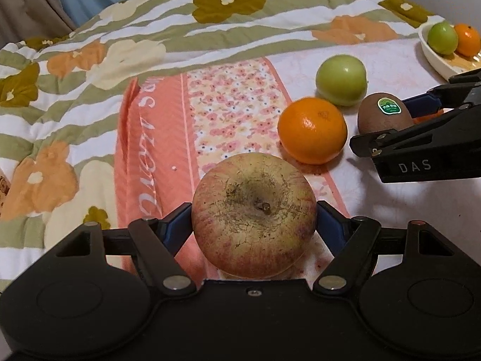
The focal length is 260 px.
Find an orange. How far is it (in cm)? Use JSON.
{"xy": [311, 127], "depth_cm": 20.4}
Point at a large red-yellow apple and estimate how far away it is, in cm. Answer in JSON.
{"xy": [254, 205], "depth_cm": 12.6}
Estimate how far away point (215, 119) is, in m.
0.28
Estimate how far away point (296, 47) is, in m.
0.67
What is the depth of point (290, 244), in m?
0.12
